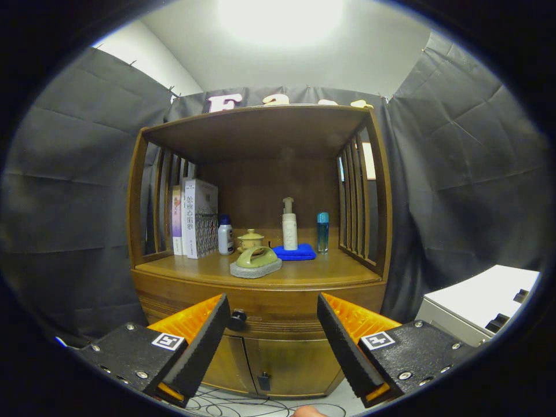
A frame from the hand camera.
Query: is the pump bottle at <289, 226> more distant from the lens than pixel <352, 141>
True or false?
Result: true
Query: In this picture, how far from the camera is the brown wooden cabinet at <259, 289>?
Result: 299 millimetres
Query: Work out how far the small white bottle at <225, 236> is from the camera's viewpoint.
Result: 536 millimetres
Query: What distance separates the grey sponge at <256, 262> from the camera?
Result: 360 millimetres
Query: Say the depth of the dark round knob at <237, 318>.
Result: 269 millimetres
